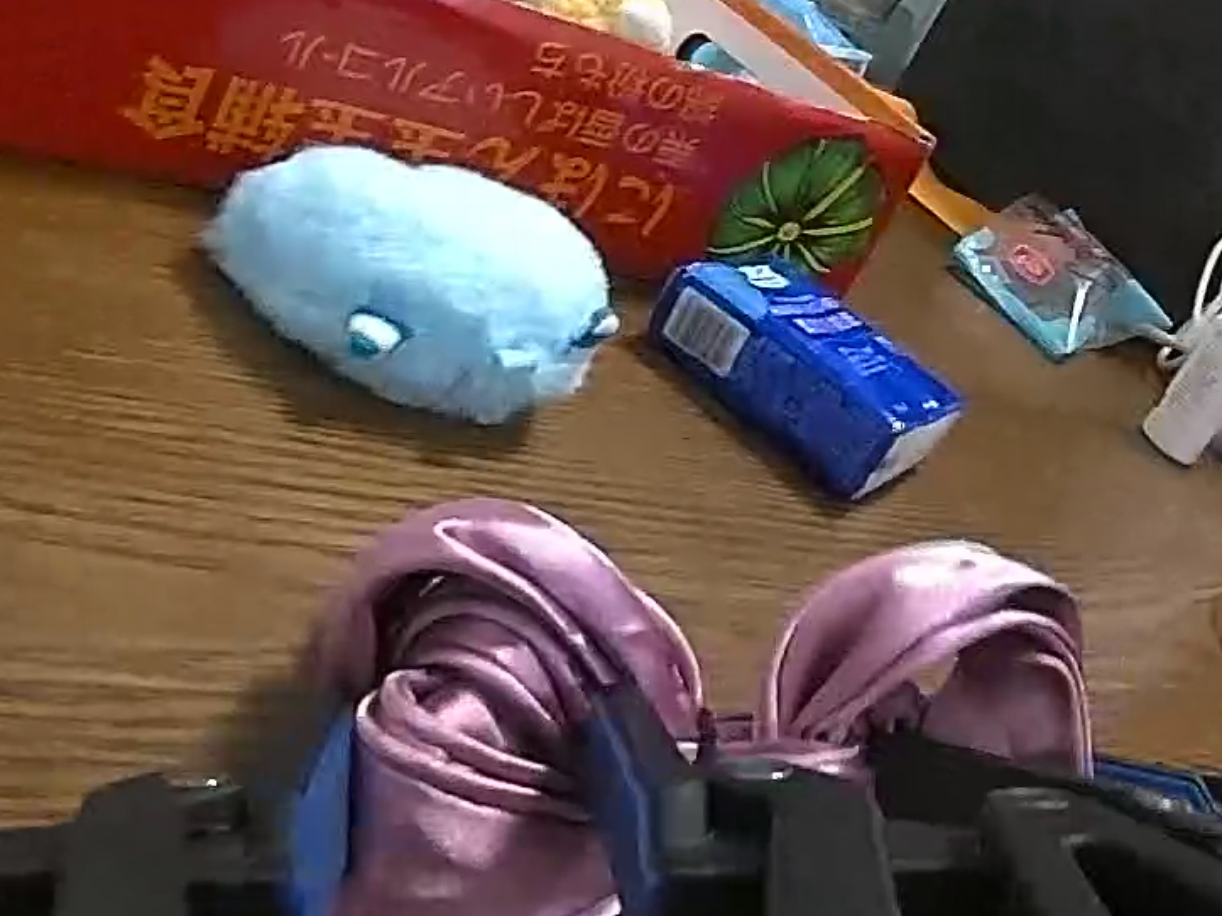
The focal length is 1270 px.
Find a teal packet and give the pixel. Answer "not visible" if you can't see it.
(1053,284)
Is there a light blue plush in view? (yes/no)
yes
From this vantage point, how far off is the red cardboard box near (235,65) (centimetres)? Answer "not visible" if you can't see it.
28.0 cm
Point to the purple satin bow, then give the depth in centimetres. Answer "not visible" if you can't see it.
(487,637), 15.2 cm
